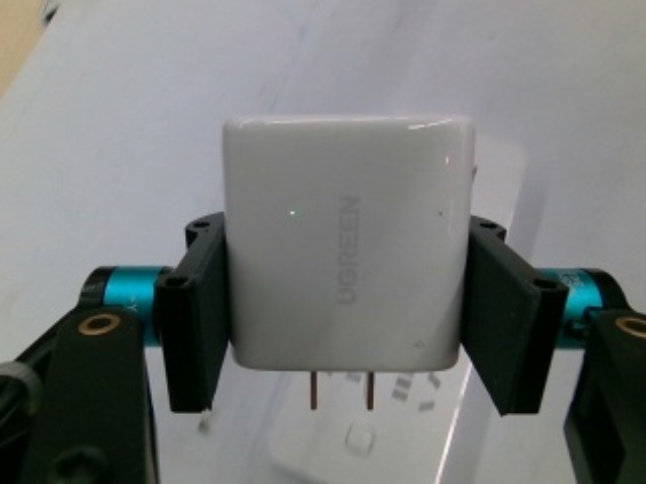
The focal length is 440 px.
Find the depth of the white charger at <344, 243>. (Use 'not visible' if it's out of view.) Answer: Close to 87 mm.
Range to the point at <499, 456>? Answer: 246 mm from the camera.
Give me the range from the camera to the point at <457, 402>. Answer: The depth is 229 mm.
